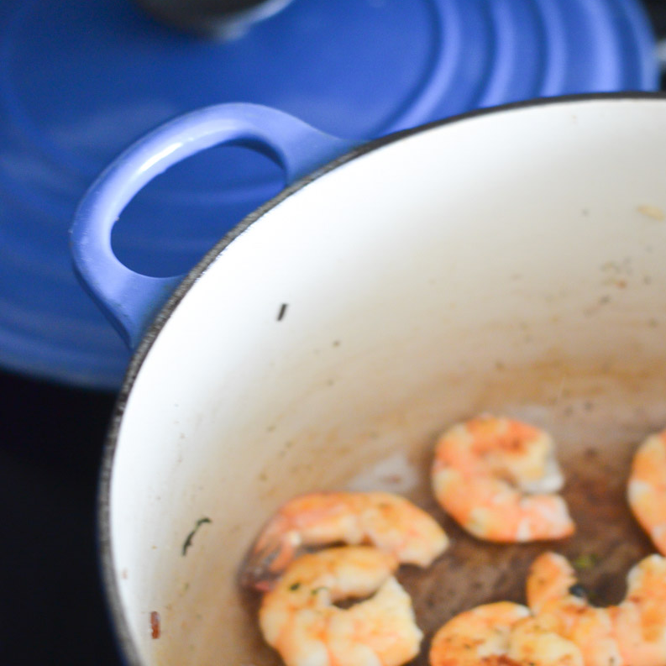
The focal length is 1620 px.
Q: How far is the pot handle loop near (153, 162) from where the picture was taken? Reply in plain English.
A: That's 43.9cm.
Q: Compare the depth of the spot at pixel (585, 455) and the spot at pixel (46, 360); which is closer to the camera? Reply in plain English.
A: I'd say the spot at pixel (46, 360).
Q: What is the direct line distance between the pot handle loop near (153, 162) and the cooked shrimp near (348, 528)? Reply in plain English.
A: I get 13.9cm.
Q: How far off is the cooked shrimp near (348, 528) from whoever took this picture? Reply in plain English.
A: About 50.9cm.
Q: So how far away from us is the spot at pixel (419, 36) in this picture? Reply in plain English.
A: Maybe 54.8cm.
